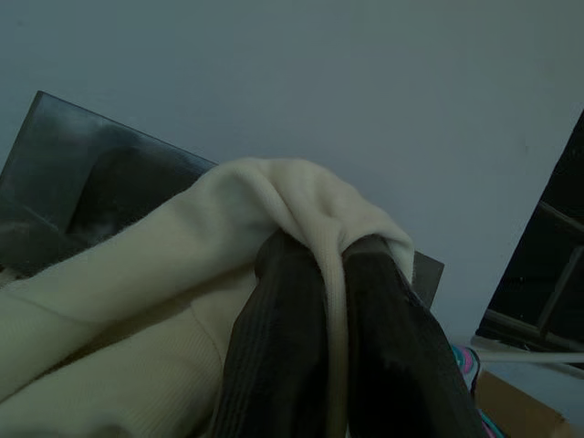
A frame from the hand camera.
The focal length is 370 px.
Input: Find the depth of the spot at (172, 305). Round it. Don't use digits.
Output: nine centimetres
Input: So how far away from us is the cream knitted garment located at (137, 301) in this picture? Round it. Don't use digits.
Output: eight centimetres
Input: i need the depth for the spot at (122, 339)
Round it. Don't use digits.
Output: eight centimetres
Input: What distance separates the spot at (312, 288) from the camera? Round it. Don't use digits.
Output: six centimetres
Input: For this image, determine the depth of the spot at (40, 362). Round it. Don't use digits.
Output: seven centimetres
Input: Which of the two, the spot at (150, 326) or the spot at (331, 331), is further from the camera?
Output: the spot at (150, 326)
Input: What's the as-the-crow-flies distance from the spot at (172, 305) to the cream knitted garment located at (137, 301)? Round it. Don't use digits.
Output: one centimetre
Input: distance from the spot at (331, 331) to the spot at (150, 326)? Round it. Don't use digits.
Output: five centimetres
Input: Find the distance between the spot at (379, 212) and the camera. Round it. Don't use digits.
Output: nine centimetres
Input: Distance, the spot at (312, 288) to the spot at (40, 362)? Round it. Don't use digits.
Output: six centimetres
